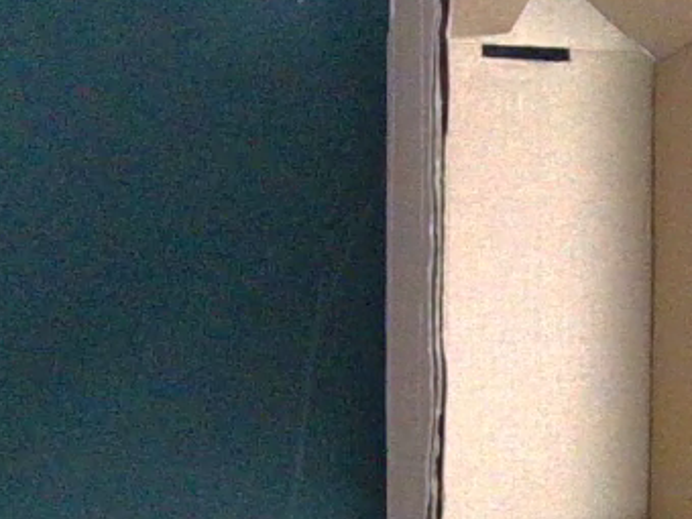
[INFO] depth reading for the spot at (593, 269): 10 inches
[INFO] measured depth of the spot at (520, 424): 10 inches
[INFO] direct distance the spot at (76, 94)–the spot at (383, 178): 4 inches
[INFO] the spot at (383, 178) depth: 11 inches
